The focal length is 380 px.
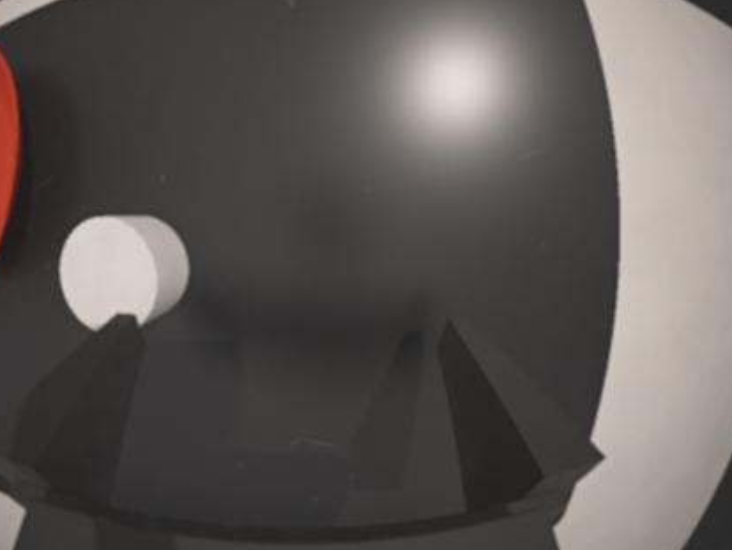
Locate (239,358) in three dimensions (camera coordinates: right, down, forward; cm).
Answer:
(-5.2, 3.6, 15.1)

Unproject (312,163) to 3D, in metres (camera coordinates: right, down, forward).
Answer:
(-0.020, -0.043, 0.141)

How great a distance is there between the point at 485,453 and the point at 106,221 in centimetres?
14.1

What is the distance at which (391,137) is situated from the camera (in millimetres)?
142

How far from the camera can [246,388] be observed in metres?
0.15

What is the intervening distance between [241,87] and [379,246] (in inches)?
3.35

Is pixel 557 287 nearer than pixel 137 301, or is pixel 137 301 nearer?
pixel 137 301

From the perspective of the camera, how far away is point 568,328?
163mm

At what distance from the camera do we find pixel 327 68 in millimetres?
136

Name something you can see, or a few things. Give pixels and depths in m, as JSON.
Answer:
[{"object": "cylinder", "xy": [122, 269], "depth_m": 0.111}]

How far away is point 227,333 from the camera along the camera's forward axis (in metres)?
0.15

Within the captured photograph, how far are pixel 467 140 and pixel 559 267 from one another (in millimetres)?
70

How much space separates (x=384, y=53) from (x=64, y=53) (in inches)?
6.13

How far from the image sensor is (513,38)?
14.0 cm

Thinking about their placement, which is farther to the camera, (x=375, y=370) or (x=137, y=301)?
(x=375, y=370)

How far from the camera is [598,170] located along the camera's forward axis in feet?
0.50

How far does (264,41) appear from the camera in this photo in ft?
0.43
